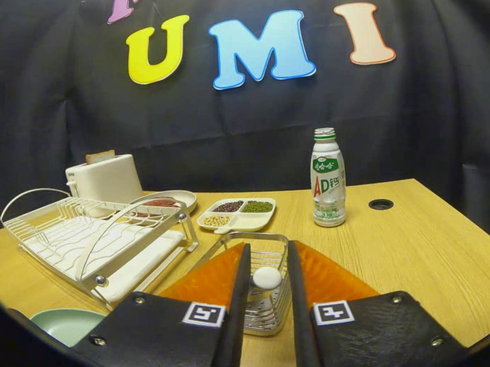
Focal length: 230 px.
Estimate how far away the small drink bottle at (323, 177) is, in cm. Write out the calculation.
Real size: about 5.8 cm
Endpoints: (311, 178), (345, 176)
Apparent size = sqrt((345 - 311)^2 + (178 - 176)^2) = 34 px
Depth = focal length * real size / apparent size = 230 * 5.8 / 34 = 39.2 cm
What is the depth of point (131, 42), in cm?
72.7
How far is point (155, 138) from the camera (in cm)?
76.9
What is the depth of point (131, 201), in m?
0.586
